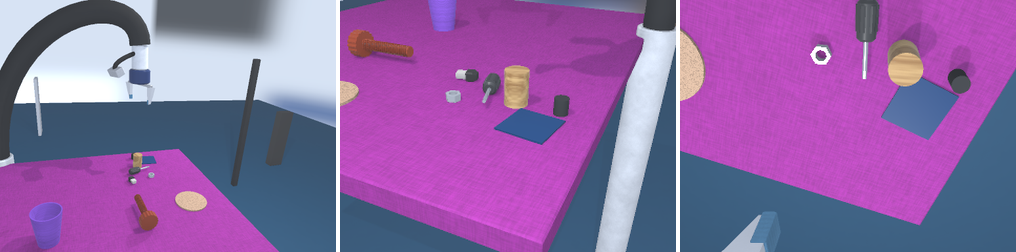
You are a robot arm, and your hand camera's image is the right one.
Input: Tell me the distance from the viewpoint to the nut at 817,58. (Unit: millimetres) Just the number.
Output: 360
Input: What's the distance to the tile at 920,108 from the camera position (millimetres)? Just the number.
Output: 380
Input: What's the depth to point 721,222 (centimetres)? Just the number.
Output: 179.0
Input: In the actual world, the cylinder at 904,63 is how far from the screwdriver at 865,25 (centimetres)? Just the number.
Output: 5.5
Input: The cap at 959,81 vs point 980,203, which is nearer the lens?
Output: cap at 959,81
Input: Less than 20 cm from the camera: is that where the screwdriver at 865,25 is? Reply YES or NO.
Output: NO
